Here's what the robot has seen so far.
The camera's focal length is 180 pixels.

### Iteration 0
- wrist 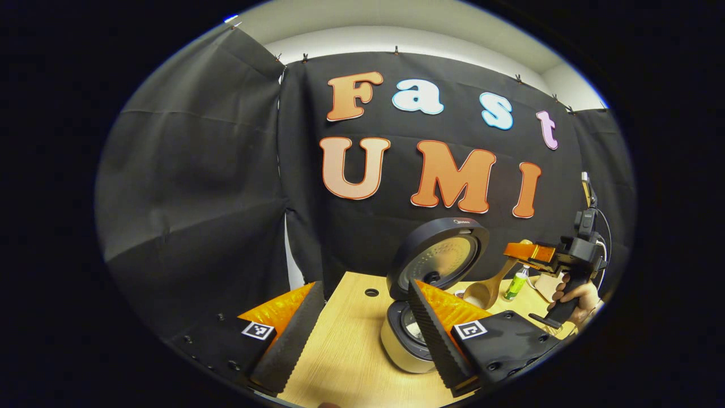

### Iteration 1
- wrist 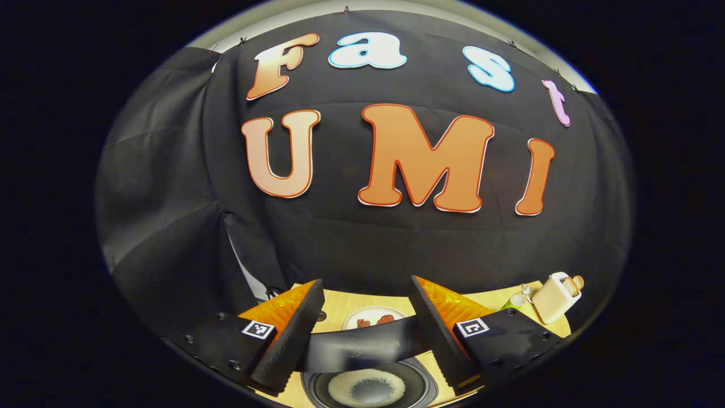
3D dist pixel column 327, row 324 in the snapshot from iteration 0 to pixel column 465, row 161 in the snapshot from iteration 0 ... 90cm
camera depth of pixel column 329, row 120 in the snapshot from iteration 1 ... 46cm
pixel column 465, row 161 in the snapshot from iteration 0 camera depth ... 68cm
